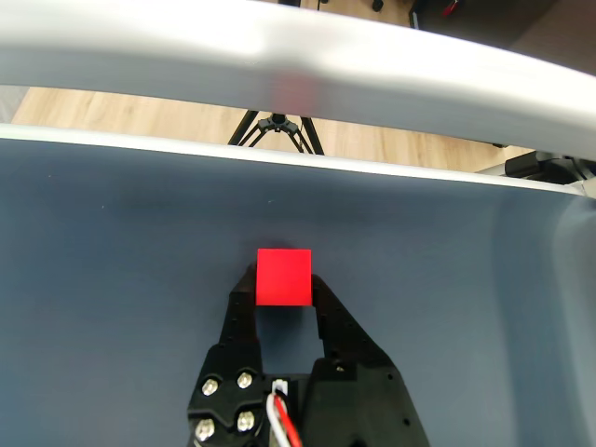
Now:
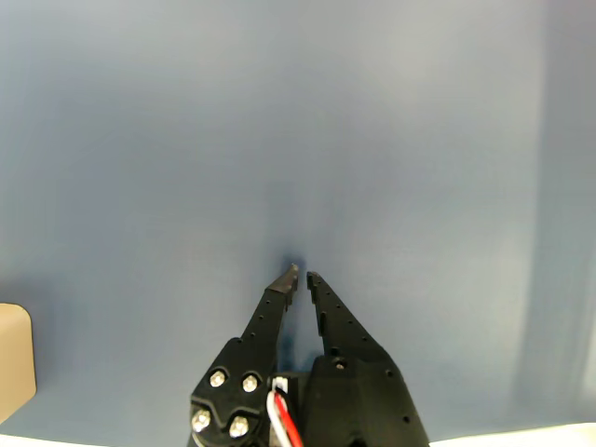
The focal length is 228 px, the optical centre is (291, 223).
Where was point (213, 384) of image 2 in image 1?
on the gripper
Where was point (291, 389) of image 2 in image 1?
on the gripper
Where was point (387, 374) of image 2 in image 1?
on the gripper
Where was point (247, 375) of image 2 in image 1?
on the gripper
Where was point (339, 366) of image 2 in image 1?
on the gripper
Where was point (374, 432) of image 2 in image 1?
on the gripper
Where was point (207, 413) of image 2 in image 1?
on the gripper
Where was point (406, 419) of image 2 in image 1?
on the gripper
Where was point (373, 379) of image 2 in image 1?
on the gripper
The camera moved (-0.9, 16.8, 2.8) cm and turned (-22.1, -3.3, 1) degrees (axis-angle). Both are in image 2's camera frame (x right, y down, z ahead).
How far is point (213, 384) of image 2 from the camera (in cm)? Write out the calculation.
Same point in image 1: it moves with the camera, so can't triangulate
Depth ≈ 7.4 cm
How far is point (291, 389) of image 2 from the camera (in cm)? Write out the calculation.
Same point in image 1: it moves with the camera, so can't triangulate
Depth ≈ 7.6 cm
